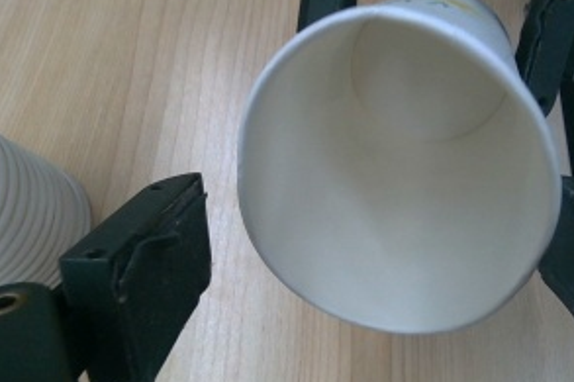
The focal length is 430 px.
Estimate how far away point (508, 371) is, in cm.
18.3
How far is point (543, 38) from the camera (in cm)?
11.2
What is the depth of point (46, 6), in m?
0.248
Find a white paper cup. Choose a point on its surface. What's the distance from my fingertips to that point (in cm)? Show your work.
Where the fingertips would meet: pixel (385, 232), depth ~ 11.4 cm
White paper cup: pixel (400, 179), depth ~ 12.1 cm
Ahead = object depth - fingertip depth = 12.1 - 11.4 = 0.7 cm
Right of the fingertips ~ 0.5 cm
Down from the fingertips ~ -1.4 cm
Distance = sqrt(ahead**2 + right**2 + down**2) = sqrt(0.7**2 + 0.5**2 + (-1.4)**2) = 1.6 cm
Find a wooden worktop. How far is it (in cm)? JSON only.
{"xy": [81, 57], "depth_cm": 23.7}
